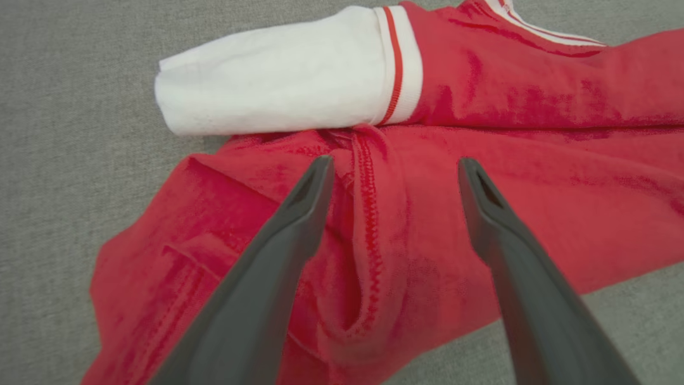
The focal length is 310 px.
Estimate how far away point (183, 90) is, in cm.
12.5
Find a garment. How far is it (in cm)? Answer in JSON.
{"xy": [627, 140], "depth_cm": 17.4}
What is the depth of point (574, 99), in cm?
16.5
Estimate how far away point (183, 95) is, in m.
0.125
